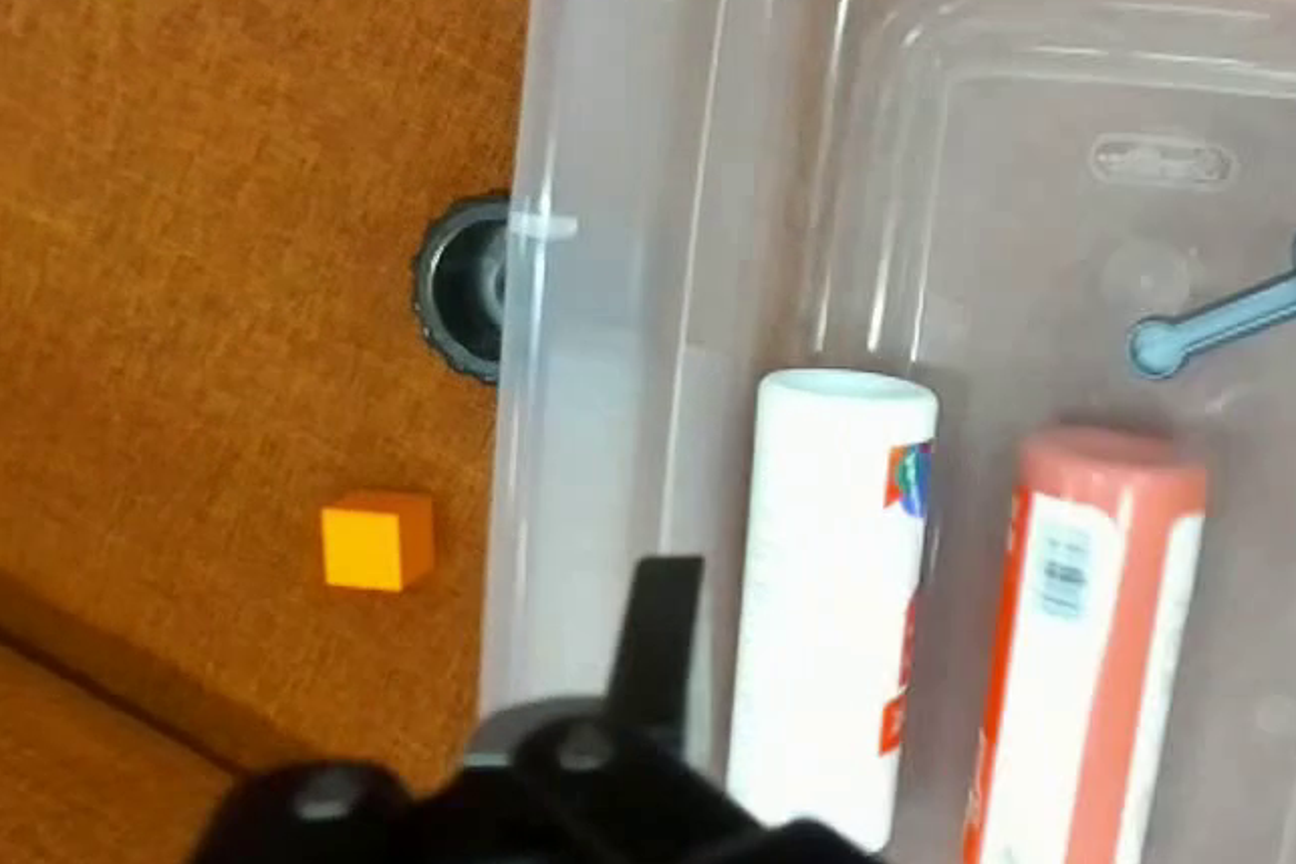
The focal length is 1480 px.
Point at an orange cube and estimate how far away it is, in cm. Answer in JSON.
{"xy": [375, 540], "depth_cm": 48.1}
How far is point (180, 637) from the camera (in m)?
0.537
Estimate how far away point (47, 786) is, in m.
0.473
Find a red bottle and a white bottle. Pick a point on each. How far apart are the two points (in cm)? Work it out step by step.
Red bottle: at (1079, 681), depth ≈ 42.9 cm
White bottle: at (827, 617), depth ≈ 43.2 cm
Difference in the image plane ≈ 7.5 cm
Depth difference = 43.2 - 42.9 = 0.3 cm
Distance = √(difference in the image plane² + depth difference²) = √(7.5² + 0.3²) = 7.5 cm
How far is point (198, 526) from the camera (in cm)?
52.6
